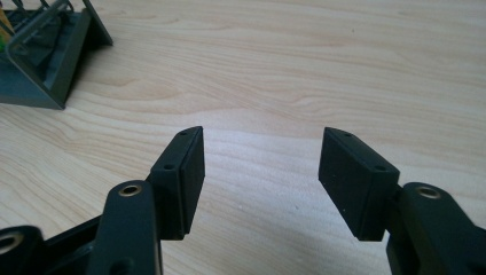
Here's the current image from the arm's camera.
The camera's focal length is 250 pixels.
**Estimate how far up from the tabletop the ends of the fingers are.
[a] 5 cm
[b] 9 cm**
a

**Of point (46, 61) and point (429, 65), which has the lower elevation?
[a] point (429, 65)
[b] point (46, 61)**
a

